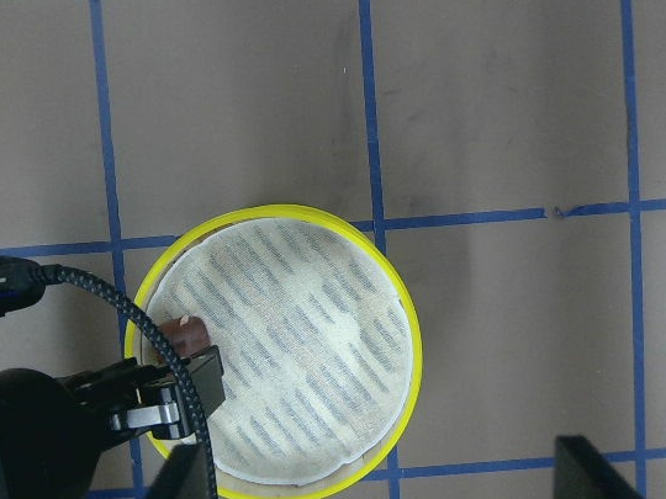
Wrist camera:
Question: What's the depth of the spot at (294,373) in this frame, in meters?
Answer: I'd estimate 0.454 meters.

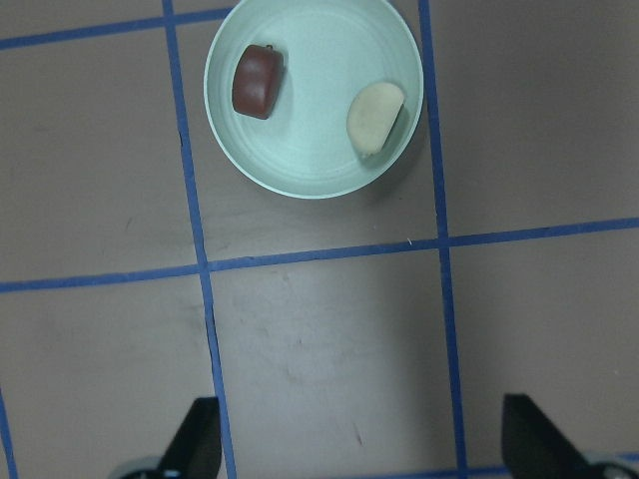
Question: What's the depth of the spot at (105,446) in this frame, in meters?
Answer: I'd estimate 0.493 meters.

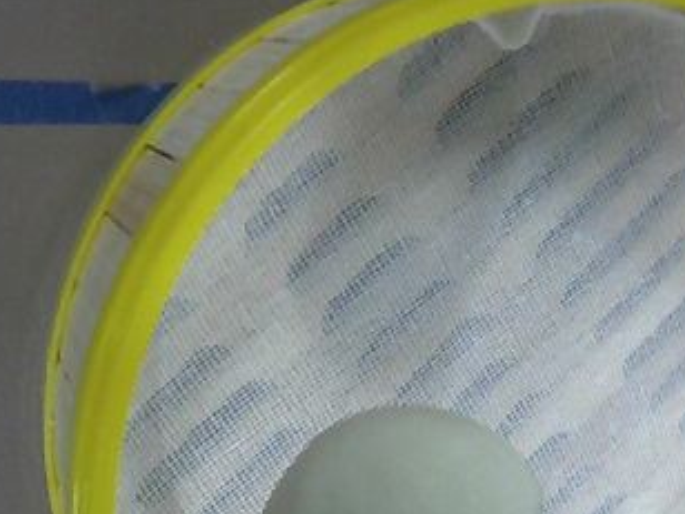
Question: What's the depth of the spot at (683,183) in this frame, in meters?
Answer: I'd estimate 0.269 meters.

